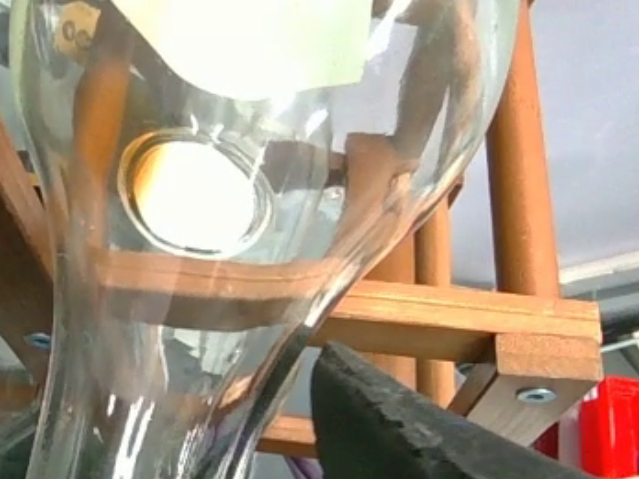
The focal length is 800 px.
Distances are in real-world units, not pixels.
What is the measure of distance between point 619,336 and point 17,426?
0.486m

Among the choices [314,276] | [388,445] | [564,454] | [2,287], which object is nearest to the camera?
[388,445]

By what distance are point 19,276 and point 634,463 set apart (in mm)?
663

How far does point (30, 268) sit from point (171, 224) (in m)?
0.039

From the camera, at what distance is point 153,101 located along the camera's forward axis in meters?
0.113

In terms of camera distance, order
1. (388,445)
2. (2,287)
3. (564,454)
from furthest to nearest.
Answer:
(564,454) → (2,287) → (388,445)

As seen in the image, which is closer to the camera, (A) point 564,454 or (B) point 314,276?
(B) point 314,276

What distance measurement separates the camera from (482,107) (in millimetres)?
142

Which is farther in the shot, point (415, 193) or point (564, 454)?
point (564, 454)

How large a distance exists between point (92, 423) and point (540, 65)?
0.389 m

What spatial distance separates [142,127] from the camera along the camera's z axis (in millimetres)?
113

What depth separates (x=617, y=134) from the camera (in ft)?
1.633

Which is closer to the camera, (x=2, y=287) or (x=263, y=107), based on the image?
(x=263, y=107)

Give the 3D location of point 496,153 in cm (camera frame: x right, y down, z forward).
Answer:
(4.2, -2.1, 20.8)

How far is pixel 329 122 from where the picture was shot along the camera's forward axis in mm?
123

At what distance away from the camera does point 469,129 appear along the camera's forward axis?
14.1cm

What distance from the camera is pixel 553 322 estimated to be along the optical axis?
178 millimetres

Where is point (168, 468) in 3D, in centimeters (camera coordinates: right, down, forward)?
(-2.3, 3.5, 11.7)

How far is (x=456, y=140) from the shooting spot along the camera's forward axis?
0.454ft

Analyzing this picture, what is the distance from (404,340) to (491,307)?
0.74 inches

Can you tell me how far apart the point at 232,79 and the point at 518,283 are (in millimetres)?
95

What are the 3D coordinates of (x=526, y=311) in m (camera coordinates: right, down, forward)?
(0.042, 0.015, 0.178)

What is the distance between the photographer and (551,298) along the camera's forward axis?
18.1 cm
